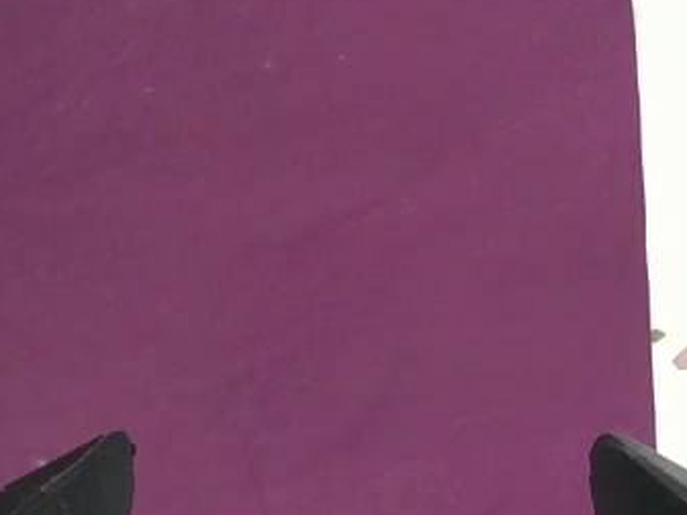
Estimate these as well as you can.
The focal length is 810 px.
From the lens, the purple cloth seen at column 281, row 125 is about 31.2cm away.
To line the gripper up with the purple cloth, it needs to move 3.3cm left.
